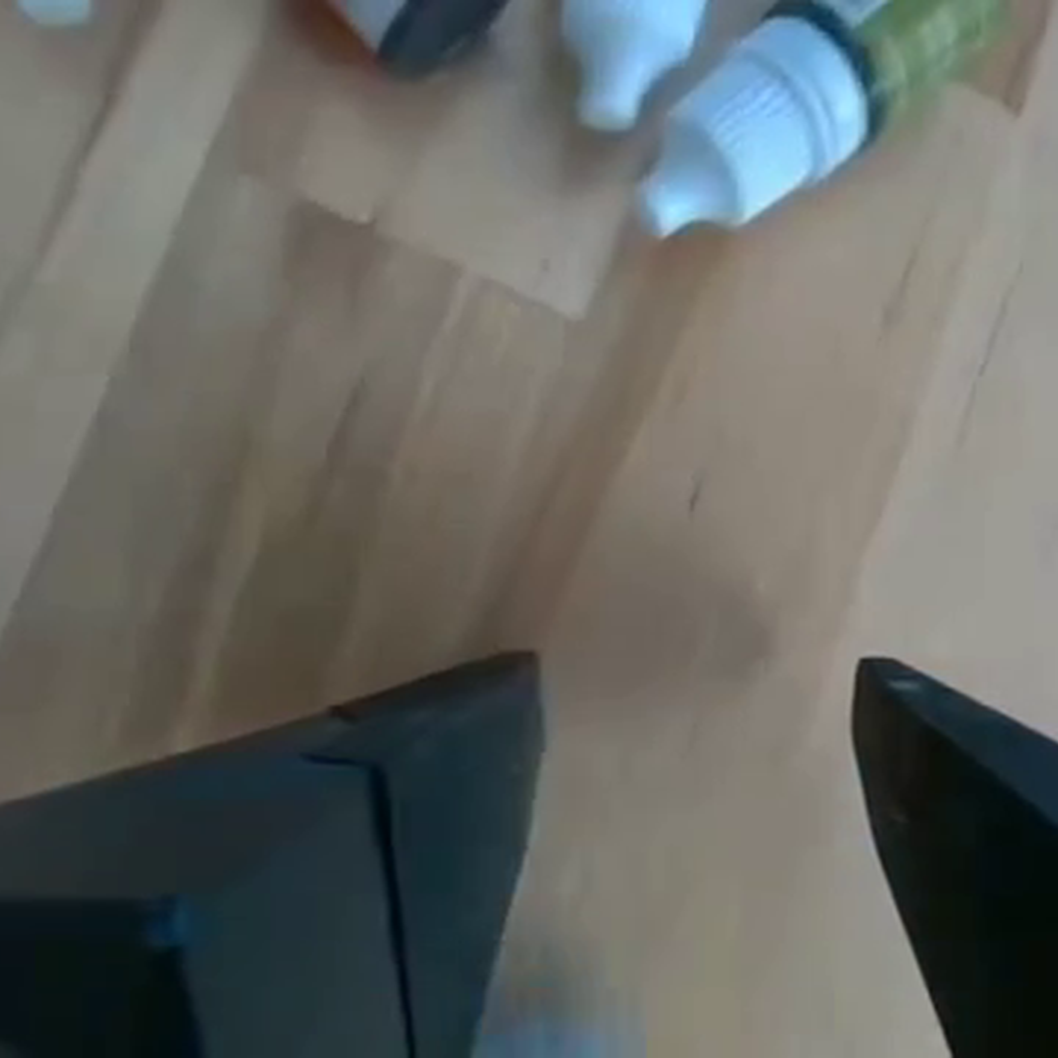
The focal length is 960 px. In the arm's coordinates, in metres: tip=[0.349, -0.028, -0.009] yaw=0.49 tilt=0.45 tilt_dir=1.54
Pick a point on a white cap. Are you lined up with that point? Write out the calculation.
White cap: pixel (765, 127)
Spot straight below the gripper: (695, 687)
Error right in the image ≈ 0.002 m
Error up in the image ≈ 0.060 m
Image right, in the arm's axes = (cos(yaw), sin(yaw)) = (cos(0.49), sin(0.49)) = (0.882, 0.471)
Image up, in the arm's axes = (-sin(yaw), cos(yaw)) = (-0.471, 0.882)
Move = error right × image right + error up × image up = 0.002 × (0.882, 0.471) + 0.060 × (-0.471, 0.882) = (-0.026, 0.054) m
New position = tip + move = (0.349, -0.028) + (-0.026, 0.054) = (0.323, 0.026) m
Distance to move = √((-0.026)² + 0.054²) = 0.060 m
Lined up (within 0.02 m)? 0.060 ≥ 0.02, so no
